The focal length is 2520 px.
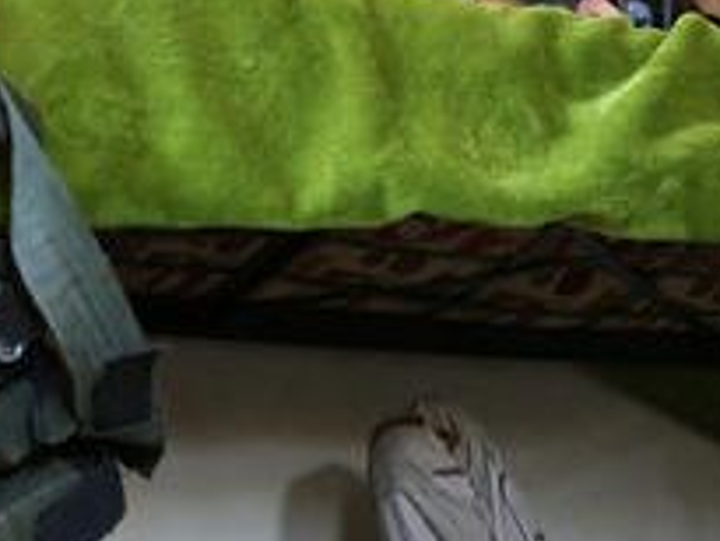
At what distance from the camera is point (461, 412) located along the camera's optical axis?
8.61ft

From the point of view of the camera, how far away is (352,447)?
285 centimetres

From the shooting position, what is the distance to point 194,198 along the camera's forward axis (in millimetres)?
2077

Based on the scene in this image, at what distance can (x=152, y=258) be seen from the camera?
8.37 feet

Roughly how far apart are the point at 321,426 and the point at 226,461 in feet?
0.40

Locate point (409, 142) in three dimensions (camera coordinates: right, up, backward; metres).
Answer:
(0.04, 0.11, -2.15)

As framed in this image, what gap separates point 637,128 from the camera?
7.28ft

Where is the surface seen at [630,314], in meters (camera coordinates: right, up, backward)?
(0.31, -0.05, -2.88)

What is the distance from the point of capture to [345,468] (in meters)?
2.84

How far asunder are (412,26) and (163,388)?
0.71 m

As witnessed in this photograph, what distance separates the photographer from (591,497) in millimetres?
2972

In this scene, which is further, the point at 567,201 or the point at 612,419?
the point at 612,419

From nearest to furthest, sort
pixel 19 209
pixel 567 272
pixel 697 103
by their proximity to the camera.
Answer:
1. pixel 19 209
2. pixel 697 103
3. pixel 567 272

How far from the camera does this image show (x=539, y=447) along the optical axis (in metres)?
2.97

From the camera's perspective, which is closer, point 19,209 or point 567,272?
point 19,209

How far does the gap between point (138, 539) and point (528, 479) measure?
485 millimetres

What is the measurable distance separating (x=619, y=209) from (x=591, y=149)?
0.20 feet

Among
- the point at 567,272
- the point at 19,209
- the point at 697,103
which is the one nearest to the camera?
the point at 19,209

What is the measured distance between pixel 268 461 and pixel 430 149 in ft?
2.42

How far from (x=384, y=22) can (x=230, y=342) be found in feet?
2.40

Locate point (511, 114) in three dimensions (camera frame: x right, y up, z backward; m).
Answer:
(0.13, 0.14, -2.21)

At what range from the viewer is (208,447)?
2.78 m
